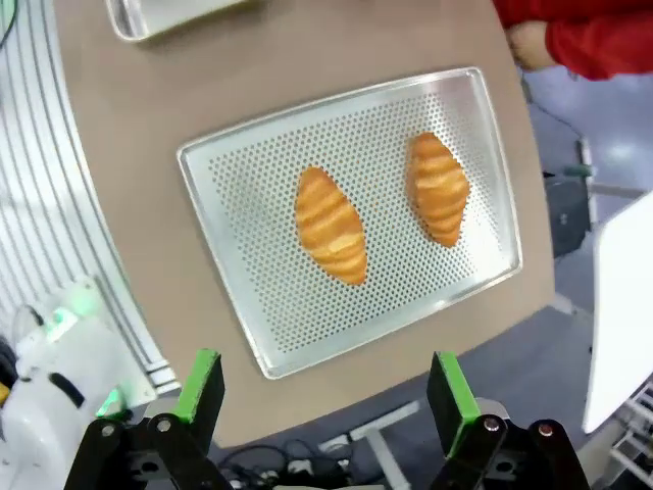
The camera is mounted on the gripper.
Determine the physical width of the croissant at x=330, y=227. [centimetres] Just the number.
6.7
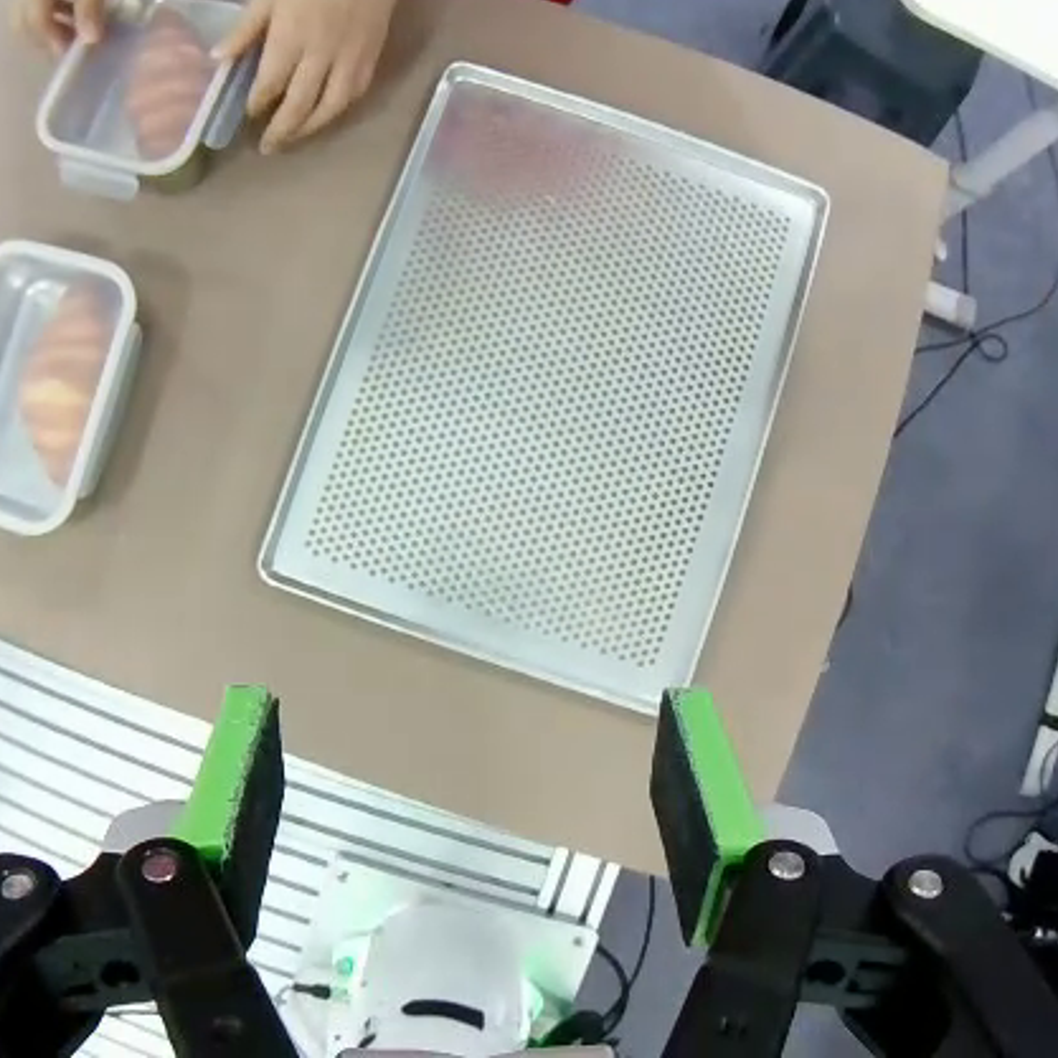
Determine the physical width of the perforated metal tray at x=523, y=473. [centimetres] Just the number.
30.9
